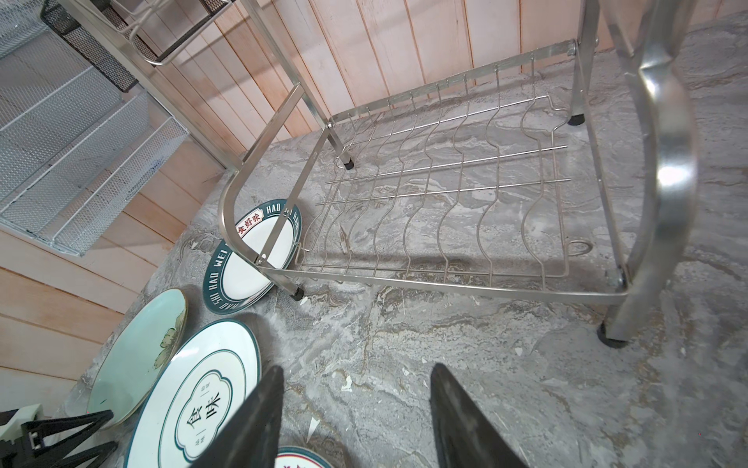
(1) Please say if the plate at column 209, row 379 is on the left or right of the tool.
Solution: left
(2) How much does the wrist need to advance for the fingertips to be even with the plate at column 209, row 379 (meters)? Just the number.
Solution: 0.161
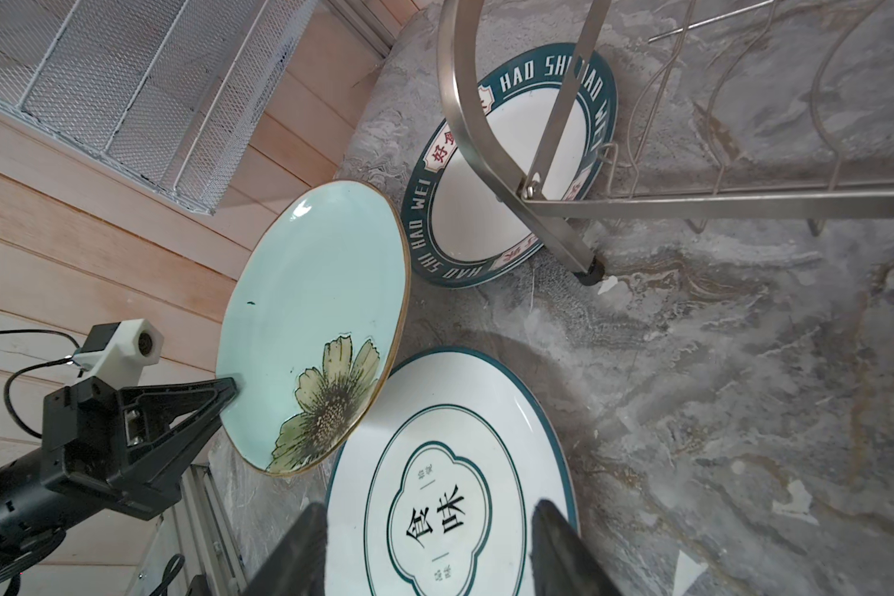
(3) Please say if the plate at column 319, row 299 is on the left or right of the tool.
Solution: left
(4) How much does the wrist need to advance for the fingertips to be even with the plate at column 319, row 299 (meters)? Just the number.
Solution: 0.196
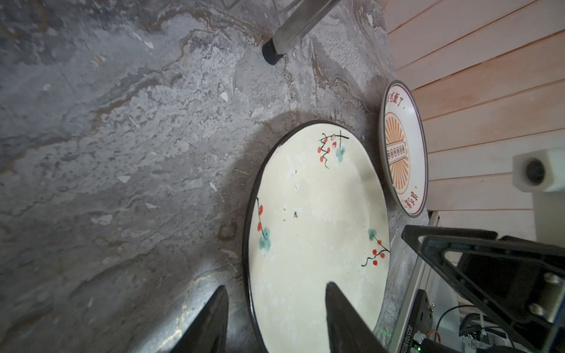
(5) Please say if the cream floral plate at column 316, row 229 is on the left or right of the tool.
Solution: right
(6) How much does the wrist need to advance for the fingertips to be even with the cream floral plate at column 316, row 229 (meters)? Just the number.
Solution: 0.075
